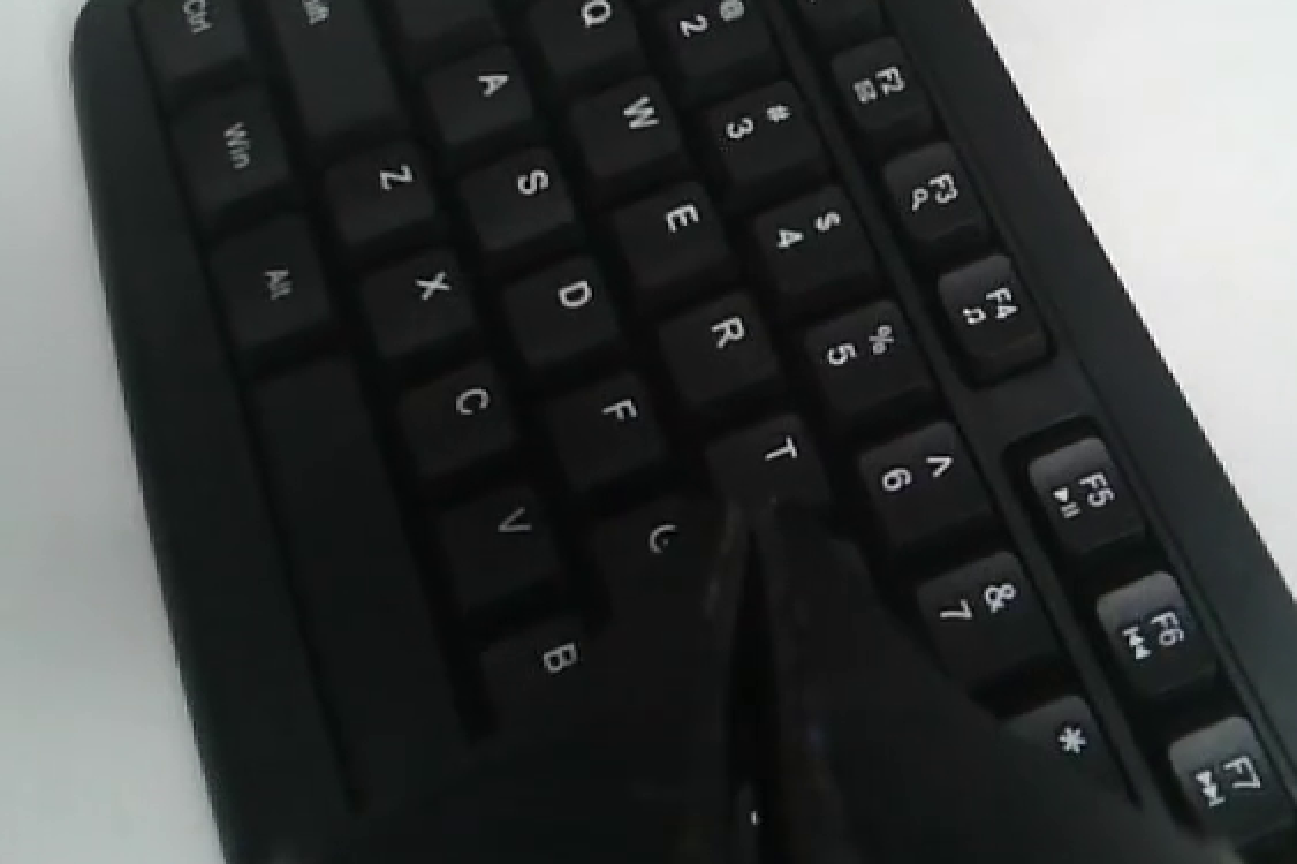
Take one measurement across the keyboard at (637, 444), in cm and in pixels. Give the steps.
Actual size: about 14.6 cm
Endpoints: (154, 543), (1147, 340)
Size in pixels = sqrt((1147 - 154)^2 + (543 - 340)^2) = 1014 px
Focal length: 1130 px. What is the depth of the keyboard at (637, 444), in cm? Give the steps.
Depth = focal length * actual size / size in pixels = 1130 * 14.6 / 1014 = 16.3 cm
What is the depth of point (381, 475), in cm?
16.1
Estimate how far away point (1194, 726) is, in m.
0.144
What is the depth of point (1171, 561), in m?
0.152
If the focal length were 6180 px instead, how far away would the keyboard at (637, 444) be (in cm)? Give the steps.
Depth = focal length * actual size / size in pixels = 6180 * 14.6 / 1014 = 89.0 cm
